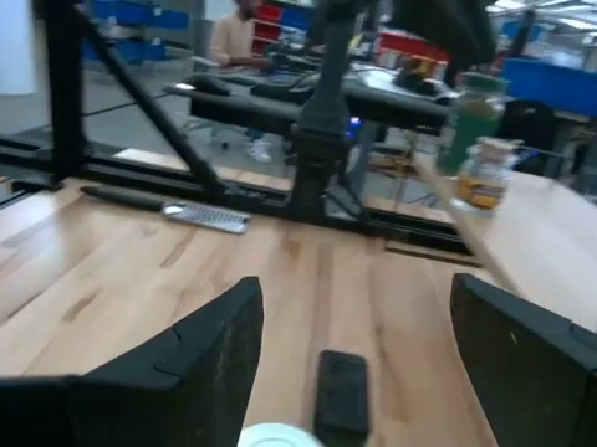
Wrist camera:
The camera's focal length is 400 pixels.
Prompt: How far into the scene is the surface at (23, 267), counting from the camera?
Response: 16.1 inches.

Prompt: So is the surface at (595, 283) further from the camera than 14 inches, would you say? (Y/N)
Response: N.

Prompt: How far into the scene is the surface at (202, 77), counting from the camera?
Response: 38.9 inches.

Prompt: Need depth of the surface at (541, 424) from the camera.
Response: 2.7 inches.

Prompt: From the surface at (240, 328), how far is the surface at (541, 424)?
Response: 2.3 inches.

